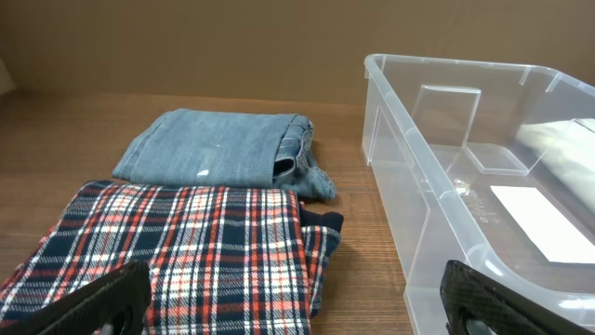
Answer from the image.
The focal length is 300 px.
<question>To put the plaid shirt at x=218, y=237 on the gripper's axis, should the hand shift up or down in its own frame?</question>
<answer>Down.</answer>
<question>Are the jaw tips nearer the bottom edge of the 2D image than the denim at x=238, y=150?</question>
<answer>Yes.</answer>
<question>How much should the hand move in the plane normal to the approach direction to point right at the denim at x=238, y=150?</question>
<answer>Left by 72 mm, then down by 68 mm.</answer>
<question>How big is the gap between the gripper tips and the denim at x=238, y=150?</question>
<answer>Approx. 283 mm.</answer>
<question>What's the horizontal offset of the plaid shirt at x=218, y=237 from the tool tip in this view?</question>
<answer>Left by 67 mm.</answer>
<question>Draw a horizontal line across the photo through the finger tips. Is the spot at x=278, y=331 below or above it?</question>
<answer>Below.</answer>
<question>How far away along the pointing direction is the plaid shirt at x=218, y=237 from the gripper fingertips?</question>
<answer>Approx. 131 mm.</answer>
